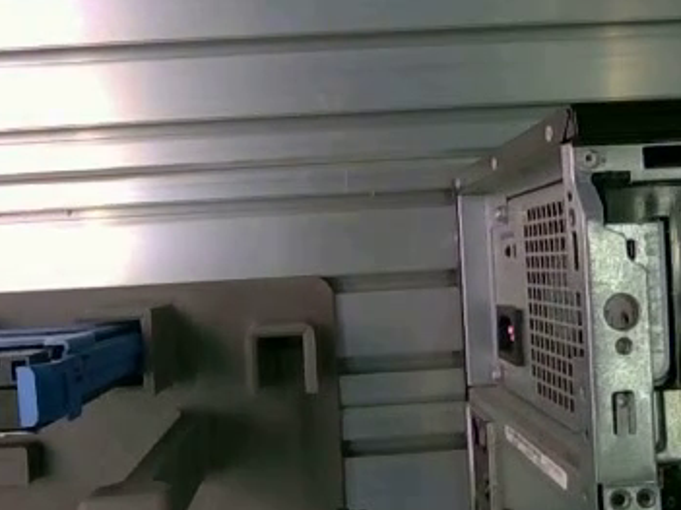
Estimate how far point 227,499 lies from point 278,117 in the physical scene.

about 185mm

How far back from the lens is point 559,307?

about 273mm

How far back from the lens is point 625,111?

about 209mm

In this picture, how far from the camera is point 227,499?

about 365mm

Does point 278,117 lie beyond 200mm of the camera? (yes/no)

yes

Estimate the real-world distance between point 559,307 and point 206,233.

about 176mm

